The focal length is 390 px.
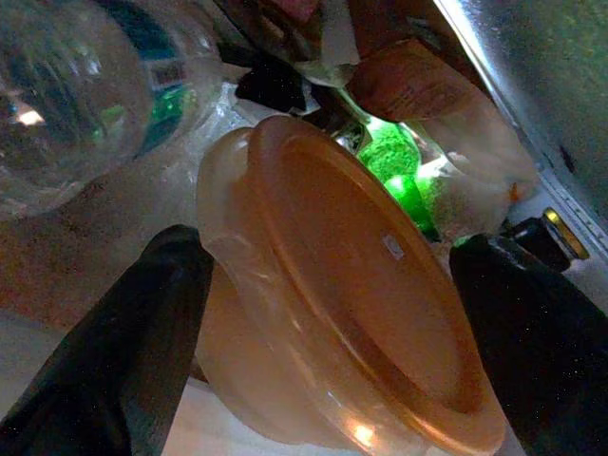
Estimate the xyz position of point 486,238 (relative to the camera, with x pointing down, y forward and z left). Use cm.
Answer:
(0.3, 9.2, -4.3)

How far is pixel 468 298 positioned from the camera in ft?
0.304

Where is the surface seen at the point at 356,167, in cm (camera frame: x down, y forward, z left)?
(-3.3, 21.4, -2.7)

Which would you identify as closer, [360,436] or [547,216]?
[360,436]

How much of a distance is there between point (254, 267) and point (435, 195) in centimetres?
34.4

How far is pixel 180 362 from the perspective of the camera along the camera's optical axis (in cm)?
7.8

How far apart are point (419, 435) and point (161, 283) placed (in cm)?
7.2

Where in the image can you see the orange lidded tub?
(351,294)

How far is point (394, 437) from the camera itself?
0.093 m

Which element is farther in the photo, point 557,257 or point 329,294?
point 557,257

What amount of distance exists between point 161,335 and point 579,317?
7.1 centimetres

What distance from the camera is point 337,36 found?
0.284 meters

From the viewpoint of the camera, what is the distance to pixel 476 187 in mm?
392

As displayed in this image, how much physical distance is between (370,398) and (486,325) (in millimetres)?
31

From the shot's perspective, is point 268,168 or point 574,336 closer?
point 574,336

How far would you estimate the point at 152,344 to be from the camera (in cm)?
6.5

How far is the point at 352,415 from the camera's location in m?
0.091

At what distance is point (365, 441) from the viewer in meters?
0.093
